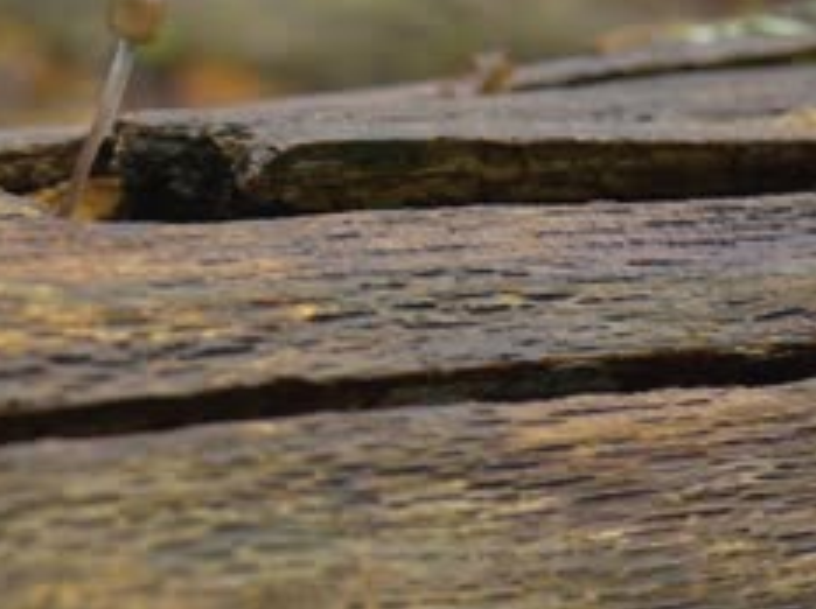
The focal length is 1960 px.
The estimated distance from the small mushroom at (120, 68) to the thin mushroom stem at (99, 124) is 1.1cm.
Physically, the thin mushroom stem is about 2.9cm in length.
